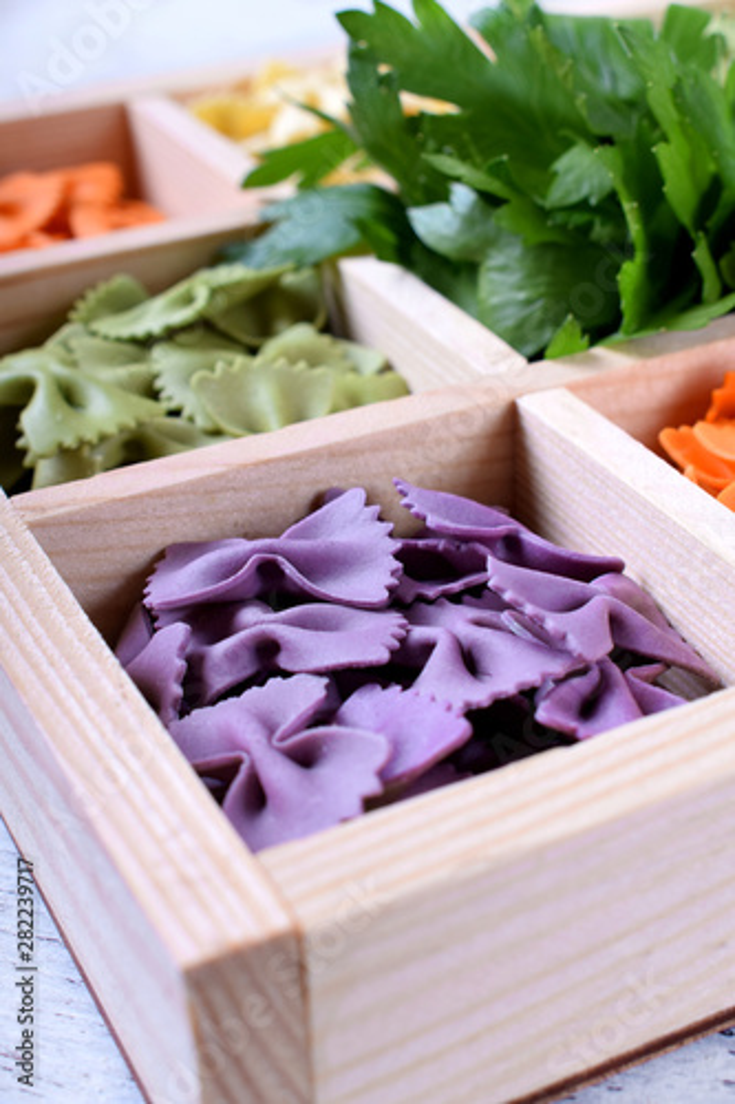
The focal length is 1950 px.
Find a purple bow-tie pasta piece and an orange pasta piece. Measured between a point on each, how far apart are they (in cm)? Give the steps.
Purple bow-tie pasta piece: at (288, 561), depth ≈ 33.7 cm
Orange pasta piece: at (111, 217), depth ≈ 53.5 cm
Gap in the image plane ≈ 10.9 cm
Depth gap = 53.5 − 33.7 = 19.8 cm
Total distance = √(gap in the image plane² + depth gap²) = √(10.9² + 19.8²) = 22.6 cm
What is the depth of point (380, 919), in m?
0.259
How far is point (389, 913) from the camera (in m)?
0.259
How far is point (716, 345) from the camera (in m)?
0.381
